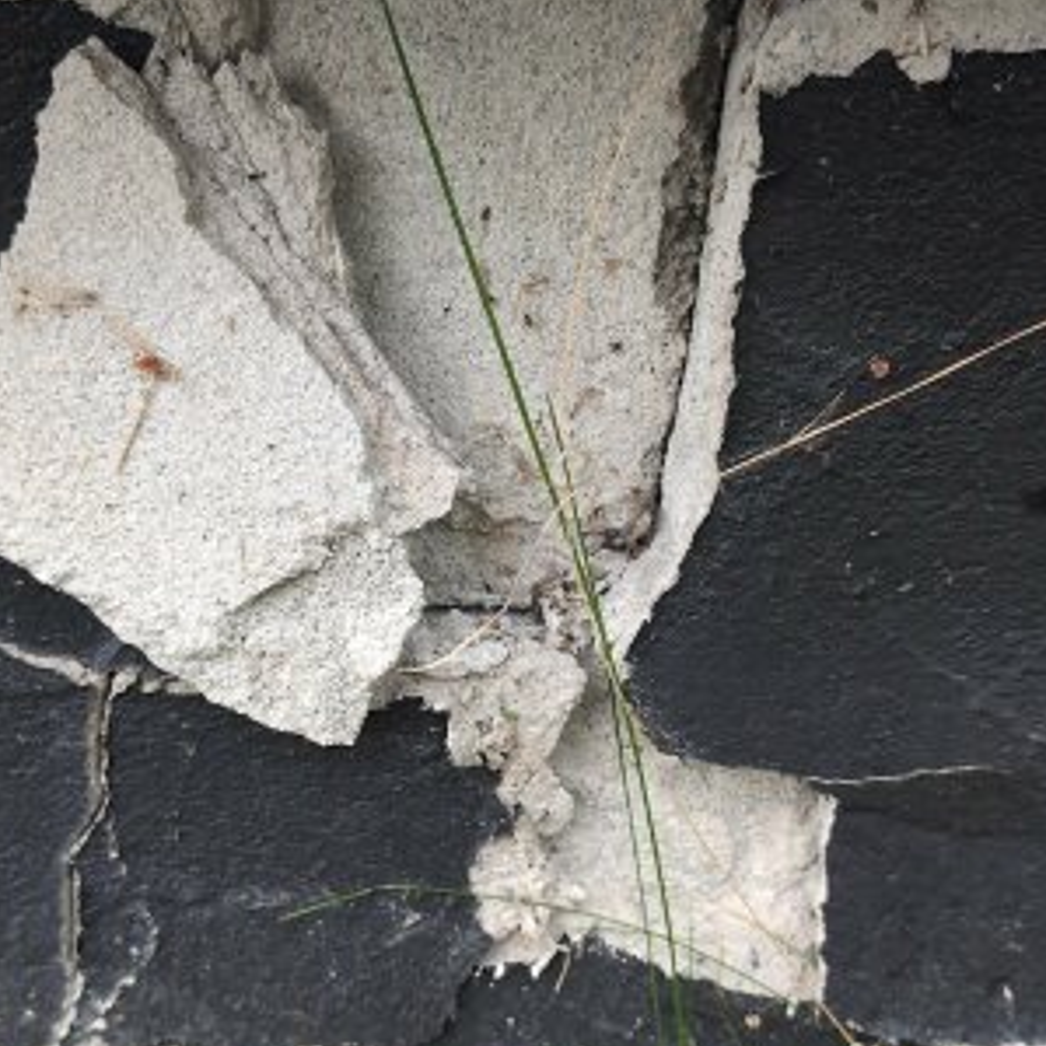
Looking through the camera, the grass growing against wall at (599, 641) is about 0.63m away.
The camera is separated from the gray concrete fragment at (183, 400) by 0.57m.
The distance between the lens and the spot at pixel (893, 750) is 0.64m.
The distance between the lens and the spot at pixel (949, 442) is 0.58m.
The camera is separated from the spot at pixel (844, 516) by 0.60m.
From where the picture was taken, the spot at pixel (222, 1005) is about 0.68m away.
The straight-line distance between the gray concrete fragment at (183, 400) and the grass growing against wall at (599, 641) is 0.15m.
